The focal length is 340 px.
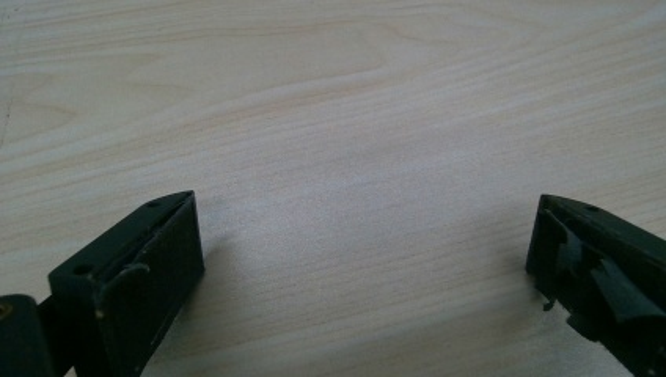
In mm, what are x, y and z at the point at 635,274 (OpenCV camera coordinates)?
(54, 15, 60)

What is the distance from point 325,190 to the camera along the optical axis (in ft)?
0.36

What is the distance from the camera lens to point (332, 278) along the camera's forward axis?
0.10 m

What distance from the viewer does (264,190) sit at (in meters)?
0.11

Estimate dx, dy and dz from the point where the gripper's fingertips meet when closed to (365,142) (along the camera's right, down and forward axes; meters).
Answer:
(0.001, -0.023, 0.003)

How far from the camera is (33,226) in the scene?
10.6 cm

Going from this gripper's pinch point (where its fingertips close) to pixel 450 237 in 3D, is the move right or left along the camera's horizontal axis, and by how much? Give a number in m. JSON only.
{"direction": "right", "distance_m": 0.025}

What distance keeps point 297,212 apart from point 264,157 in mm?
23

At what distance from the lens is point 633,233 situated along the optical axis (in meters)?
0.07

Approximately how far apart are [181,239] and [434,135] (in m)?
0.09

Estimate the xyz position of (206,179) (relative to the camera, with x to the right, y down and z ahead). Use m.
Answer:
(-0.042, -0.003, 0.112)

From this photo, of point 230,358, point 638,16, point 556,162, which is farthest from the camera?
point 638,16

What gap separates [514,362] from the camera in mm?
88

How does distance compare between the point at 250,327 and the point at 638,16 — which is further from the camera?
the point at 638,16

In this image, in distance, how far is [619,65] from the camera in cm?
13.1

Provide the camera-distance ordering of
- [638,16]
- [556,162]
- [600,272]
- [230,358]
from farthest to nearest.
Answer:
[638,16], [556,162], [230,358], [600,272]

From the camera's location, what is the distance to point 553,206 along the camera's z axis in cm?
7.8

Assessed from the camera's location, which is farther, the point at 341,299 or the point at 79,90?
the point at 79,90

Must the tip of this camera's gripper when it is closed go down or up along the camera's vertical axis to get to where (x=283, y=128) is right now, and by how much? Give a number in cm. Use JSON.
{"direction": "up", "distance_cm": 2.9}

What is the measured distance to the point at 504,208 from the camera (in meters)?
0.11

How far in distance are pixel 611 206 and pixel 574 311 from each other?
0.174ft

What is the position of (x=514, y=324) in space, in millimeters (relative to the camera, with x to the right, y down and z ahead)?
(49, 37, 92)

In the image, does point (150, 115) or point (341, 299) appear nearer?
point (341, 299)

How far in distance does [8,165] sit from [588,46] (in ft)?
0.72

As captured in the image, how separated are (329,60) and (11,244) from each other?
0.12m

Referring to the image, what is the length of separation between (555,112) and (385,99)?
6.1 cm

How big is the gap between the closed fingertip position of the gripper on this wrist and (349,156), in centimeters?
1.9
